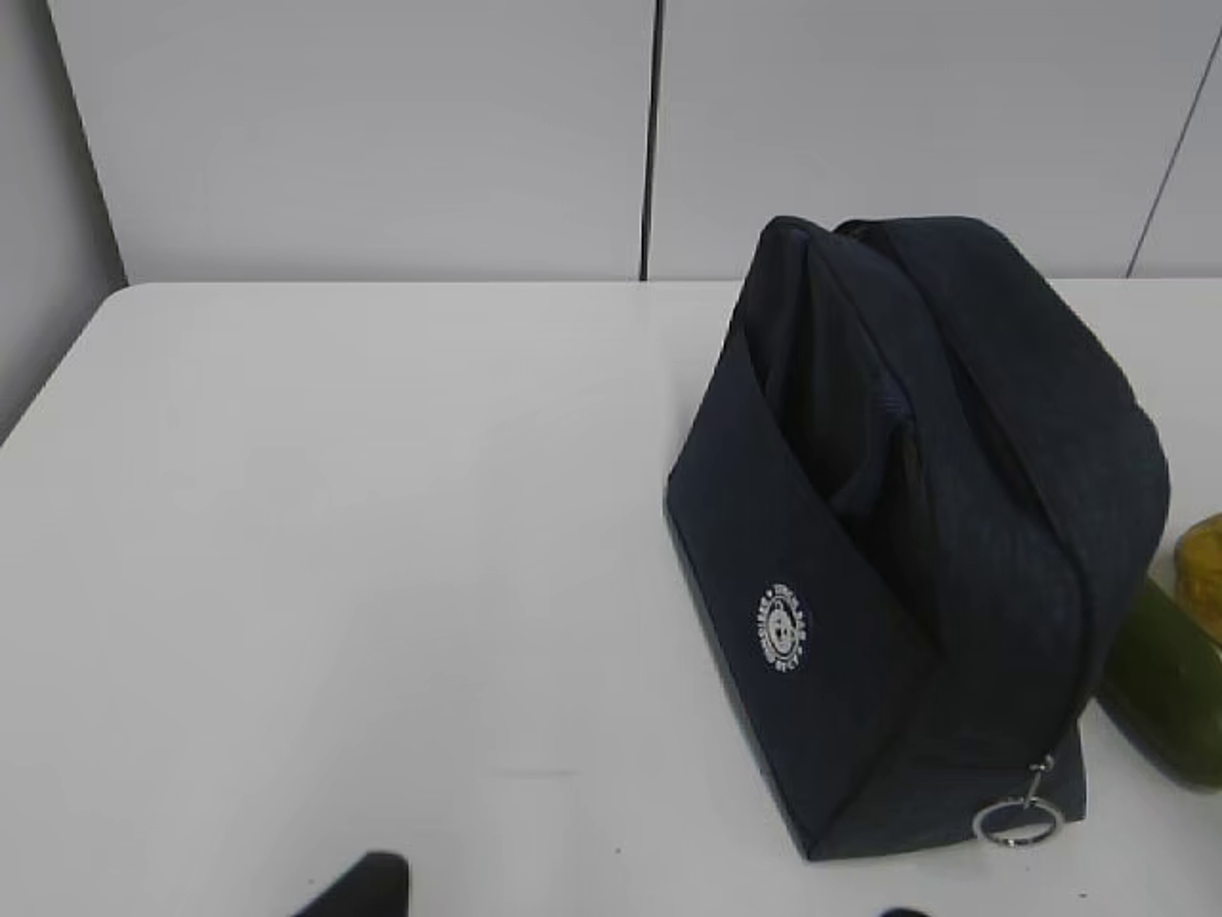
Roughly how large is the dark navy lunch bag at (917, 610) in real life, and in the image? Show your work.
Real size ≈ 25.8 cm
Edges: (917, 218), (917, 851)
Apparent size = 851 − 218 = 633 px
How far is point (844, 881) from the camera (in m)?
0.367
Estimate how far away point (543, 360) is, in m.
0.580
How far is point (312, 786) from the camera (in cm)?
38.6
